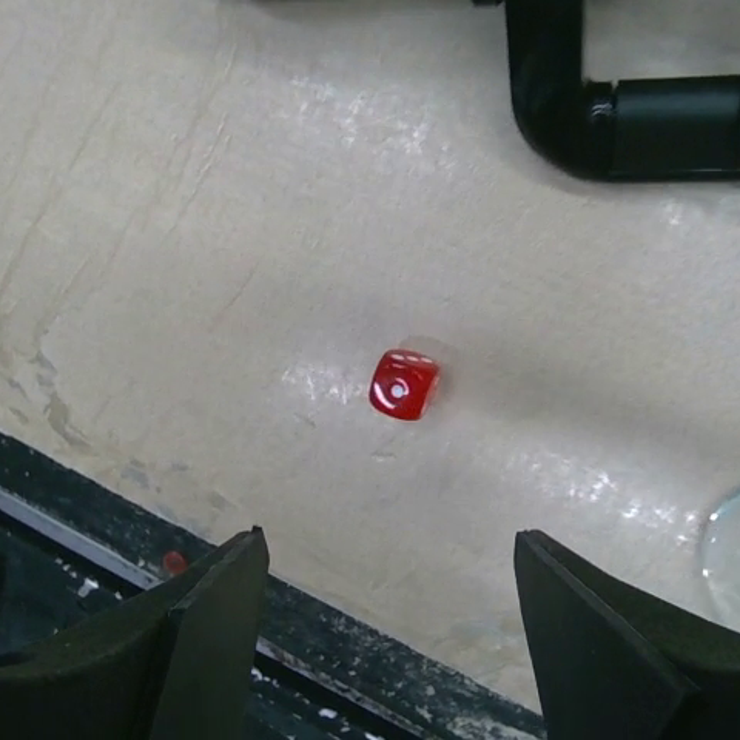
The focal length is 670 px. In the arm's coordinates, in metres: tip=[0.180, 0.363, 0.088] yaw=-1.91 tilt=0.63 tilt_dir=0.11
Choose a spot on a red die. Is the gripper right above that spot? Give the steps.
Red die: pixel (404, 381)
Going straight down, the gripper lands at: (462, 448)
Offset right in the picture ≈ -0.014 m
Offset up in the picture ≈ 0.025 m
Picture right, in the arm's axes = (cos(yaw), sin(yaw)) = (cos(-1.91), sin(-1.91)) = (-0.333, -0.943)
Picture up, in the arm's axes = (-sin(yaw), cos(yaw)) = (0.943, -0.333)
Move = offset right * picture right + offset up * picture up = -0.014 * (-0.333, -0.943) + 0.025 * (0.943, -0.333) = (0.028, 0.005) m
Goal = tip + move = (0.180, 0.363) + (0.028, 0.005) = (0.208, 0.368) m
Length of the move = sqrt(0.028^2 + 0.005^2) = 0.028 m
Lined up (within 0.02 m)? 0.028 >= 0.02, so no
